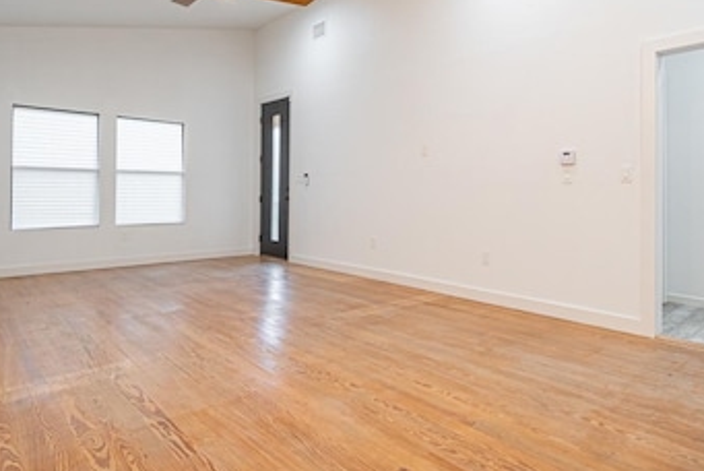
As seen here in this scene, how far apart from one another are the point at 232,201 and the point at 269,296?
11.4 ft

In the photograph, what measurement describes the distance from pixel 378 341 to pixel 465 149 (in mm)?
2112

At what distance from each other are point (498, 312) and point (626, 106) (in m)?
1.94

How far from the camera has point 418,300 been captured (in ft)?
15.9

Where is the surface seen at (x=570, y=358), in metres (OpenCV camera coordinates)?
(1.37, 0.74, 3.09)

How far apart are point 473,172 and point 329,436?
305 cm

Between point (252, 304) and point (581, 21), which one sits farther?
point (252, 304)

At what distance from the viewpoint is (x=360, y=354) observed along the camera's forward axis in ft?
11.0

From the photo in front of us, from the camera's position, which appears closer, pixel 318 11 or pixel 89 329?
pixel 89 329

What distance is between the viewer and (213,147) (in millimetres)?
8098

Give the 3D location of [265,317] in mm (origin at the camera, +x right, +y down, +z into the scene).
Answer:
(-653, 628, 4399)

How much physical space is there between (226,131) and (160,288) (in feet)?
10.3

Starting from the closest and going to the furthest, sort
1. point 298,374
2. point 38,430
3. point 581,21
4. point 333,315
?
1. point 38,430
2. point 298,374
3. point 581,21
4. point 333,315

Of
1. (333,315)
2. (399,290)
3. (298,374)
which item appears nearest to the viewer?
(298,374)

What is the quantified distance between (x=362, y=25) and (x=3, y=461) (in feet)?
16.9

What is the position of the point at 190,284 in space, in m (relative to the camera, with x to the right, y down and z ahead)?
(-1.69, 0.48, 6.03)

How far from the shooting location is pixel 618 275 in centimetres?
355

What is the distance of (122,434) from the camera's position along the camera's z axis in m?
2.43

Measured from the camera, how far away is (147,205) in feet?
25.5

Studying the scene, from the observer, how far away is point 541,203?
4060mm

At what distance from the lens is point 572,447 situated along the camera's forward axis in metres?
2.07

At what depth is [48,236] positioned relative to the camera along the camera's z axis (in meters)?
7.14

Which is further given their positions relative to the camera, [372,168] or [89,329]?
[372,168]
